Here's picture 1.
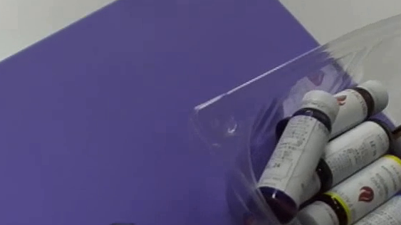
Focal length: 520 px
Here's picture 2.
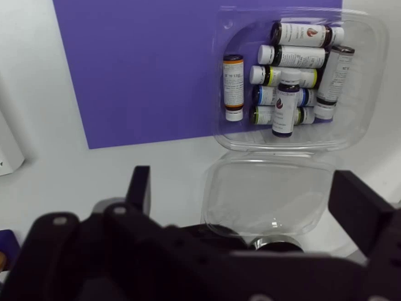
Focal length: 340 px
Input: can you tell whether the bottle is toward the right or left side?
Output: Right
